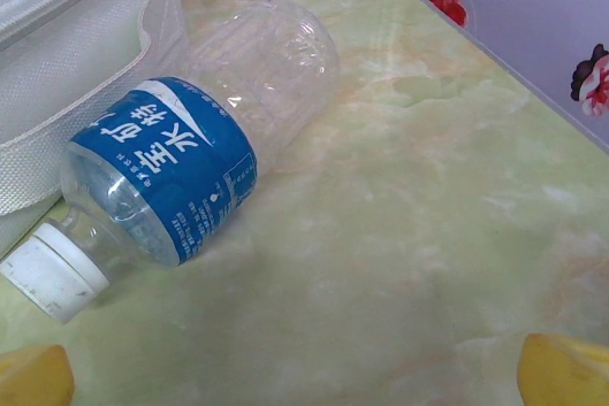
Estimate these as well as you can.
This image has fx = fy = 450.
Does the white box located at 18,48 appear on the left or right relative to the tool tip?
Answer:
Left
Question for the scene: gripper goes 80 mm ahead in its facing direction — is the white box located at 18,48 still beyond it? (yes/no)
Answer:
Yes
